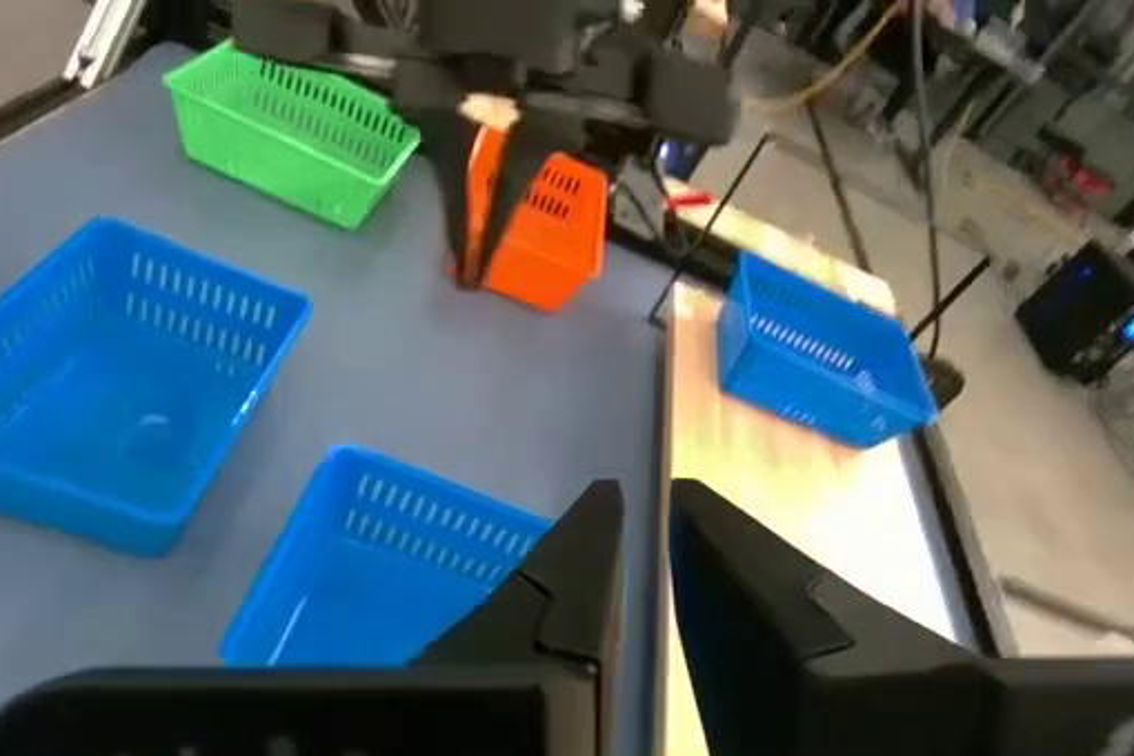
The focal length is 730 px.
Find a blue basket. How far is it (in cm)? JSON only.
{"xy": [67, 419], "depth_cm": 34.1}
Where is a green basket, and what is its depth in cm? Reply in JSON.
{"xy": [303, 156], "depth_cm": 47.7}
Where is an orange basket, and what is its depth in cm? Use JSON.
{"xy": [545, 263], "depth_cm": 51.5}
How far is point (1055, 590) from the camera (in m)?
2.04
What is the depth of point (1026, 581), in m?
2.01
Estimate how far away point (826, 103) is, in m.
4.10
